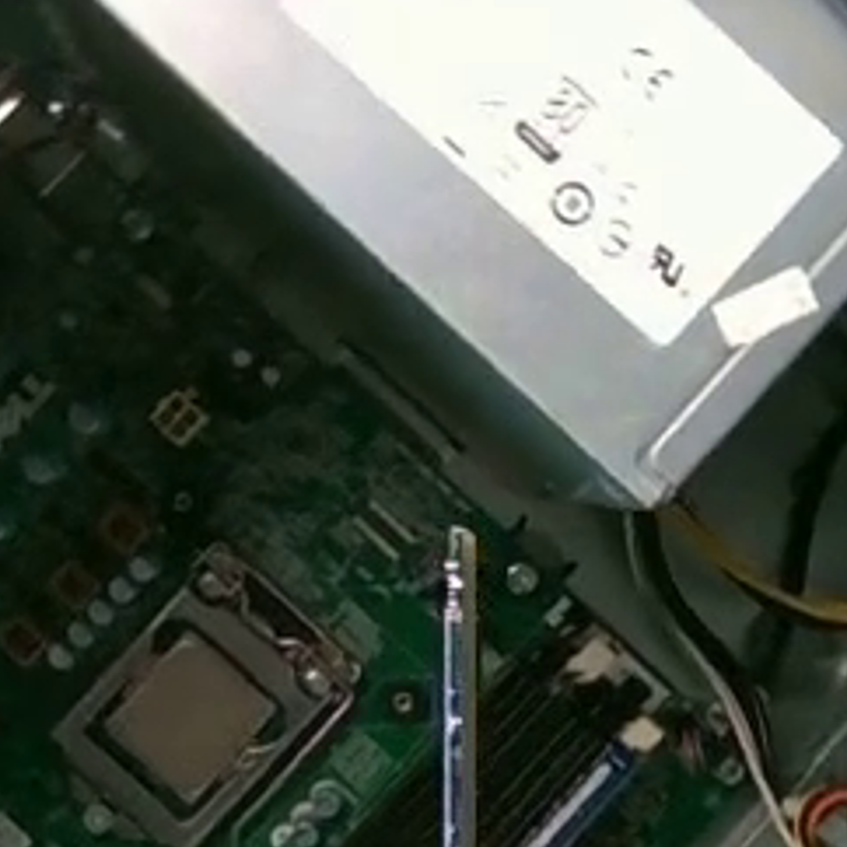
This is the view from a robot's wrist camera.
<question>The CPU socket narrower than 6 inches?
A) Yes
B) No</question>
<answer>A</answer>
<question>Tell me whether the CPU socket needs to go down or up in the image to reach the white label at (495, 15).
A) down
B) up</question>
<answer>B</answer>
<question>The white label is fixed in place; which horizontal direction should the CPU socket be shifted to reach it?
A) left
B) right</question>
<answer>B</answer>
